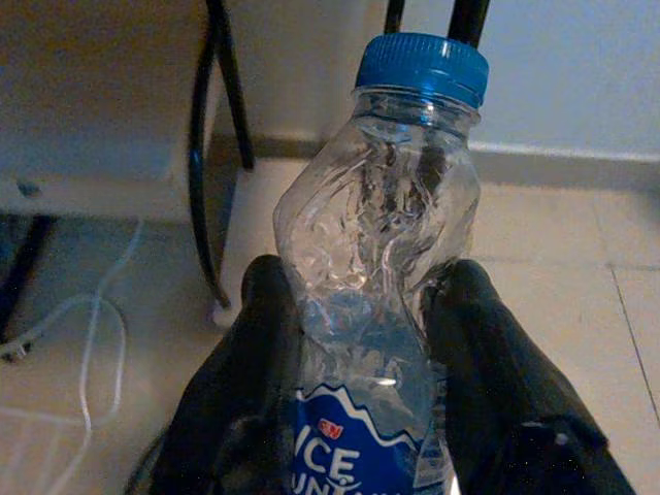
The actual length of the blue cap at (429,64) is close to 2.5 cm.
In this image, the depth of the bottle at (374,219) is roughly 8.4 cm.
